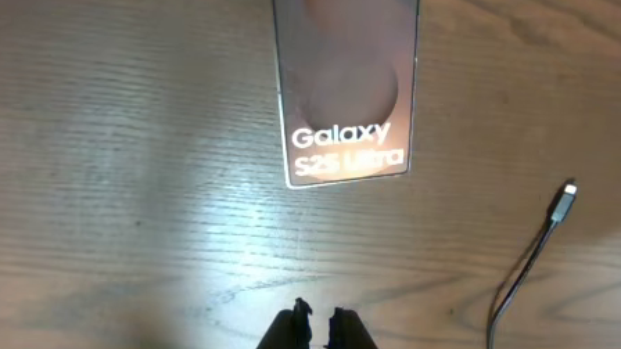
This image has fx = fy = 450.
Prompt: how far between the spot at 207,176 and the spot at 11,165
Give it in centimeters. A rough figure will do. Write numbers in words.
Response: Eleven centimetres

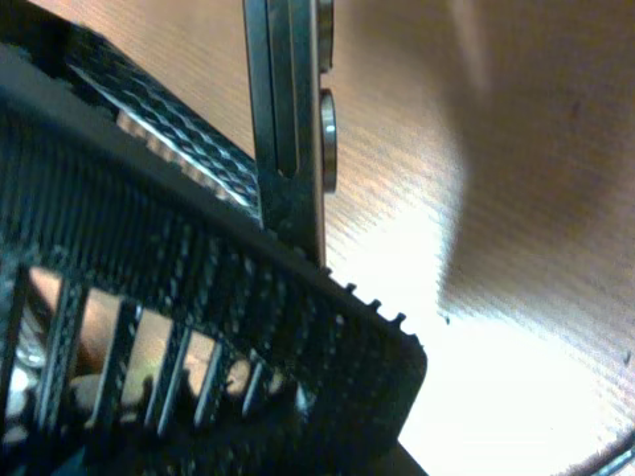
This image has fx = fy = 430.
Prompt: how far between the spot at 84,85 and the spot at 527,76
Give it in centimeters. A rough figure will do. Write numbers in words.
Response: Sixteen centimetres

